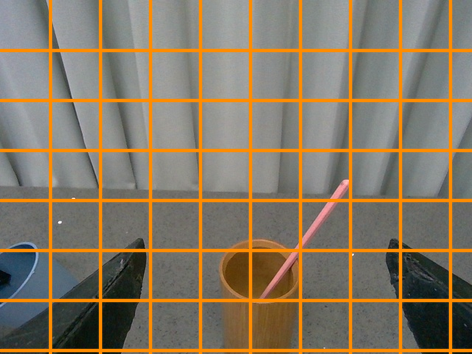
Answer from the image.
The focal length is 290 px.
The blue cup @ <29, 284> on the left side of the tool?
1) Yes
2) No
1)
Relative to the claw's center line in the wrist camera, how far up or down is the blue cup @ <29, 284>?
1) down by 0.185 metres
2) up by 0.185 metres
1)
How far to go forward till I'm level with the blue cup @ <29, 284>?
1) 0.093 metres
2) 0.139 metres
2)
